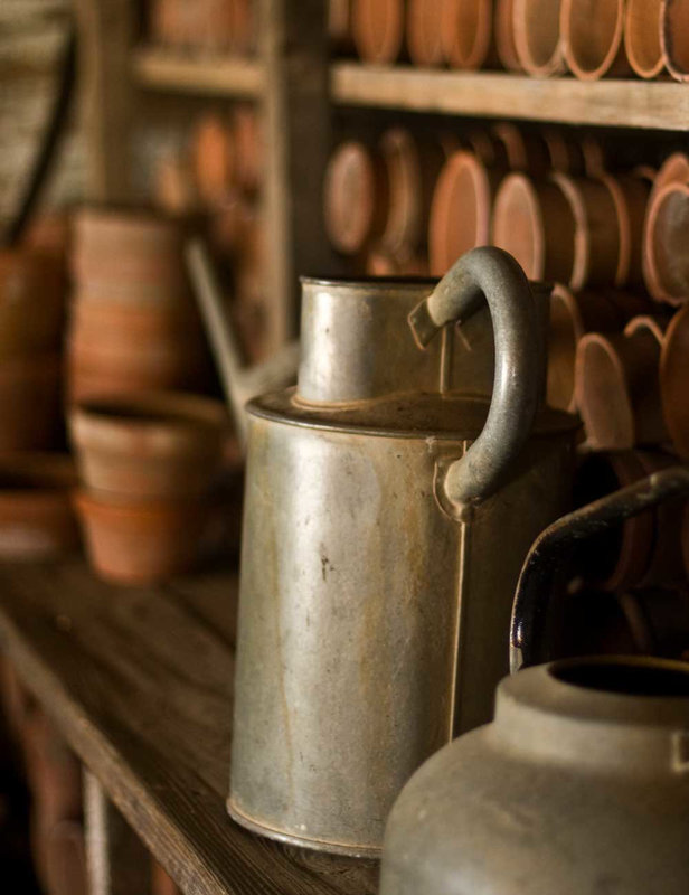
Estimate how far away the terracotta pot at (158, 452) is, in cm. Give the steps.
Opposite edges: (71, 444), (225, 438)
True size ≈ 16.3 cm
Apparent size = √((225 - 71)² + (444 - 438)²) = 154 px
Focal length ≈ 2350 px
Depth = focal length × true size / apparent size = 2350 × 16.3 / 154 = 248.7 cm
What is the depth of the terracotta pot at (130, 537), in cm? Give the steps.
Opposite edges: (79, 522), (202, 522)
True size ≈ 13.1 cm
Apparent size = 202 - 79 = 123 px
Depth = focal length × true size / apparent size = 2350 × 13.1 / 123 = 250.3 cm
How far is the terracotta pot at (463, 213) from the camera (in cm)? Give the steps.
Opposite edges: (456, 150), (447, 270)
True size ≈ 11.7 cm
Apparent size = √((456 - 447)² + (270 - 150)²) = 120 px
Depth = focal length × true size / apparent size = 2350 × 11.7 / 120 = 229.1 cm
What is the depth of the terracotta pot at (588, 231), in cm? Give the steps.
Opposite edges: (583, 177), (601, 287)
True size ≈ 10.0 cm
Apparent size = √((601 - 583)² + (287 - 177)²) = 111 px
Depth = focal length × true size / apparent size = 2350 × 10.0 / 111 = 211.7 cm
